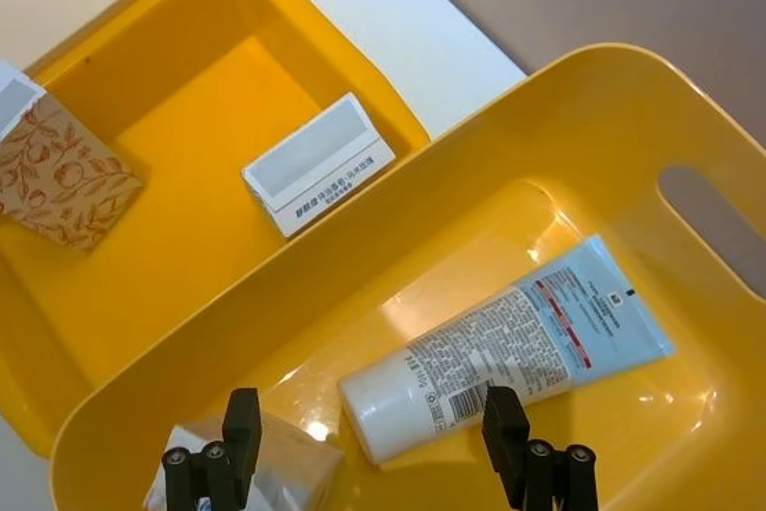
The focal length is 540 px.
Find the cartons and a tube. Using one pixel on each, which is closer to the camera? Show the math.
Cartons: at (318, 181), depth ≈ 23.4 cm
Tube: at (504, 351), depth ≈ 28.2 cm
Depths: 23.4 < 28.2
Closer to the camera: cartons
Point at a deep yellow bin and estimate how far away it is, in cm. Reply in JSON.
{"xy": [670, 90], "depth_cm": 22.0}
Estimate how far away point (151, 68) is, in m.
0.33
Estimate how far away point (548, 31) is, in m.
0.31
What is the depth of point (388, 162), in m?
0.24
